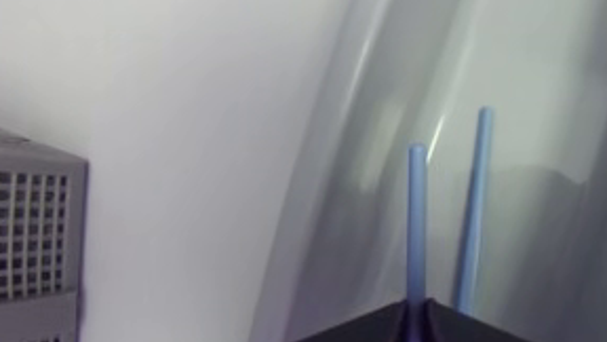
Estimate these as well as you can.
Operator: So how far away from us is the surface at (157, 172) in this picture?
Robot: 7.9 inches
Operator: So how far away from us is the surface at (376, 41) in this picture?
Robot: 4.3 inches
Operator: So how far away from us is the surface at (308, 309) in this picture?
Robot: 5.0 inches
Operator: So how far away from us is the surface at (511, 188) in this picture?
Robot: 5.5 inches
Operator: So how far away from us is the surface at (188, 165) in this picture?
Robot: 7.6 inches
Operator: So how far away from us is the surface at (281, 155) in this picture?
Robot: 6.9 inches
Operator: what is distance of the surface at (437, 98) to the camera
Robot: 5.9 inches
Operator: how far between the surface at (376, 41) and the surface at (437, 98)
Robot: 2.0 inches
